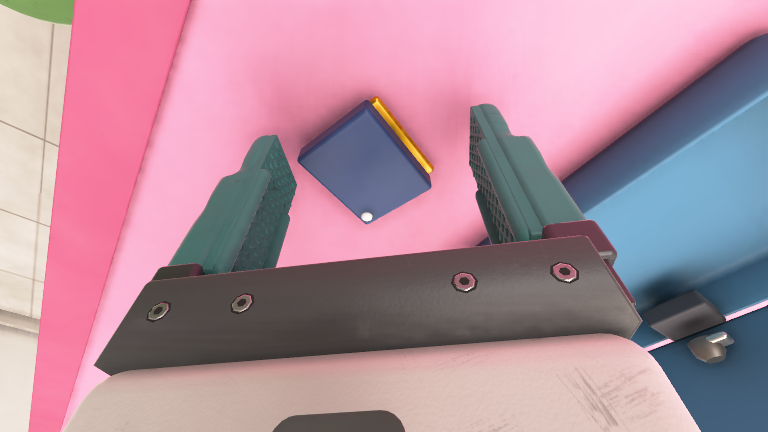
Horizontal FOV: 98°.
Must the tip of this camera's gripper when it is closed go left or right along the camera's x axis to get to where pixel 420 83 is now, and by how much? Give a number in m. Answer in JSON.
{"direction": "right", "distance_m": 0.020}

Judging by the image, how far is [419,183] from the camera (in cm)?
16.8

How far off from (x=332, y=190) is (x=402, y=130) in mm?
46

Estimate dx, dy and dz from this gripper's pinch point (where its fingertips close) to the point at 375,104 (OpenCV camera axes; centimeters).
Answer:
(0.0, -2.0, 0.1)

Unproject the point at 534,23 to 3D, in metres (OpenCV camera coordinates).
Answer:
(0.060, -0.077, 0.134)

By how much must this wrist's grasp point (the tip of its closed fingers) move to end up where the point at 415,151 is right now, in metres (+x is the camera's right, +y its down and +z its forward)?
(0.019, -0.002, 0.017)

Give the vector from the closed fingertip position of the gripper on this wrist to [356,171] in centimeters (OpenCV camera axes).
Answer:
(-1.0, 0.9, 1.3)

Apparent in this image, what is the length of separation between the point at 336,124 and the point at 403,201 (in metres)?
0.052

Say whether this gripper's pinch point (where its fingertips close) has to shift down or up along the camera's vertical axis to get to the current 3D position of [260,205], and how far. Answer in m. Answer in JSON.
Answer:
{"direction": "down", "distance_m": 0.026}

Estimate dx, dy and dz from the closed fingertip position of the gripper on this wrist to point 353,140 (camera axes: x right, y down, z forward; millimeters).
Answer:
(-10, -4, 2)

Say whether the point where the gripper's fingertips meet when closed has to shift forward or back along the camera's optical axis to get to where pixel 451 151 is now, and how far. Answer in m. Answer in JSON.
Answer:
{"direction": "forward", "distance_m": 0.022}

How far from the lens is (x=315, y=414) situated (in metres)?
0.048

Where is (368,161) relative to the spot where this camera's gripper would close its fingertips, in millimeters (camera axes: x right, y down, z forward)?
(-4, 4, 9)

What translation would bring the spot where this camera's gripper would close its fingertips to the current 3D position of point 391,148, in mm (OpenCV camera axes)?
(7, -1, 4)

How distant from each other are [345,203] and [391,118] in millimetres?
50

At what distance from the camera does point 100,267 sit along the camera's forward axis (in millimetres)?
226

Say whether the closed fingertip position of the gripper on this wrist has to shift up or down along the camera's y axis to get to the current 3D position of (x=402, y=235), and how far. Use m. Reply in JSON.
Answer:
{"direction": "down", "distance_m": 0.043}

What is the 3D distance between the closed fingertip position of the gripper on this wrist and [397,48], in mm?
42

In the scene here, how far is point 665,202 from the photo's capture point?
192 millimetres

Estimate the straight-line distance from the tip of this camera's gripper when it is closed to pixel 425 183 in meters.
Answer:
0.033
